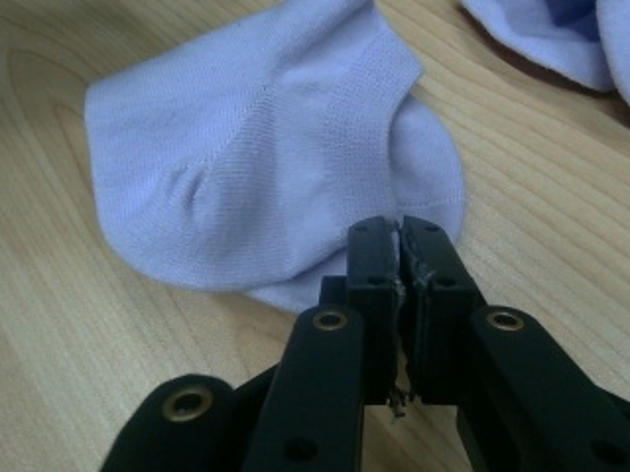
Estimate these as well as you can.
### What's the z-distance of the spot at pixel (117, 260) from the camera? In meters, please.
About 0.125 meters.

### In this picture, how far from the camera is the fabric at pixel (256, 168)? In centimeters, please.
Around 10.4 centimeters.

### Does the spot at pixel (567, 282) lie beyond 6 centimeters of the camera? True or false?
true

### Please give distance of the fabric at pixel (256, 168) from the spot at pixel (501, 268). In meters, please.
It's about 0.069 meters.

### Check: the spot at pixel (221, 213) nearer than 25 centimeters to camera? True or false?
true

